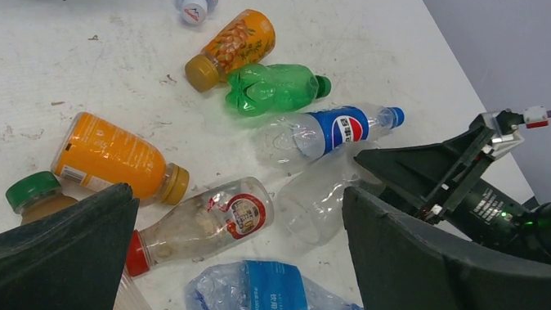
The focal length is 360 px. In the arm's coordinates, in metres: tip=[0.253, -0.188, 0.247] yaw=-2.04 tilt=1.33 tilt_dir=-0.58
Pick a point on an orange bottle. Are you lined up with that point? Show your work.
Orange bottle: at (242, 44)
Where the gripper would land, going straight down: (152, 252)
Error right in the picture ≈ 0.068 m
Error up in the picture ≈ 0.234 m
Picture right, in the arm's axes = (cos(yaw), sin(yaw)) = (cos(-2.04), sin(-2.04)) = (-0.452, -0.892)
Picture up, in the arm's axes = (-sin(yaw), cos(yaw)) = (0.892, -0.452)
Move = error right * picture right + error up * picture up = 0.068 * (-0.452, -0.892) + 0.234 * (0.892, -0.452) = (0.178, -0.166) m
Target = tip + move = (0.253, -0.188) + (0.178, -0.166) = (0.431, -0.354) m
Length of the move = sqrt(0.178^2 + (-0.166)^2) = 0.243 m
Lined up (within 0.02 m)? 0.243 >= 0.02, so no
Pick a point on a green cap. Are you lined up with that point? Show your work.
Green cap: at (40, 181)
Where the gripper would land, going straight down: (152, 252)
Error right in the picture ≈ -0.100 m
Error up in the picture ≈ 0.049 m
Picture right, in the arm's axes = (cos(yaw), sin(yaw)) = (cos(-2.04), sin(-2.04)) = (-0.452, -0.892)
Picture up, in the arm's axes = (-sin(yaw), cos(yaw)) = (0.892, -0.452)
Move = error right * picture right + error up * picture up = -0.100 * (-0.452, -0.892) + 0.049 * (0.892, -0.452) = (0.089, 0.067) m
Target = tip + move = (0.253, -0.188) + (0.089, 0.067) = (0.342, -0.121) m
Length of the move = sqrt(0.089^2 + 0.067^2) = 0.111 m
Lined up (within 0.02 m)? 0.111 >= 0.02, so no
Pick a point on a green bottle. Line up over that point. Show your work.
Green bottle: at (278, 87)
Where the gripper would land, going straight down: (152, 252)
Error right in the picture ≈ 0.115 m
Error up in the picture ≈ 0.188 m
Picture right, in the arm's axes = (cos(yaw), sin(yaw)) = (cos(-2.04), sin(-2.04)) = (-0.452, -0.892)
Picture up, in the arm's axes = (-sin(yaw), cos(yaw)) = (0.892, -0.452)
Move = error right * picture right + error up * picture up = 0.115 * (-0.452, -0.892) + 0.188 * (0.892, -0.452) = (0.116, -0.188) m
Target = tip + move = (0.253, -0.188) + (0.116, -0.188) = (0.369, -0.376) m
Length of the move = sqrt(0.116^2 + (-0.188)^2) = 0.221 m
Lined up to begin with (within 0.02 m)? 0.221 >= 0.02, so no
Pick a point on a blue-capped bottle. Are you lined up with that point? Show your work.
Blue-capped bottle: at (300, 137)
Where the gripper would land, going straight down: (152, 252)
Error right in the picture ≈ 0.151 m
Error up in the picture ≈ 0.140 m
Picture right, in the arm's axes = (cos(yaw), sin(yaw)) = (cos(-2.04), sin(-2.04)) = (-0.452, -0.892)
Picture up, in the arm's axes = (-sin(yaw), cos(yaw)) = (0.892, -0.452)
Move = error right * picture right + error up * picture up = 0.151 * (-0.452, -0.892) + 0.140 * (0.892, -0.452) = (0.057, -0.198) m
Target = tip + move = (0.253, -0.188) + (0.057, -0.198) = (0.310, -0.386) m
Length of the move = sqrt(0.057^2 + (-0.198)^2) = 0.206 m
Lined up (within 0.02 m)? 0.206 >= 0.02, so no
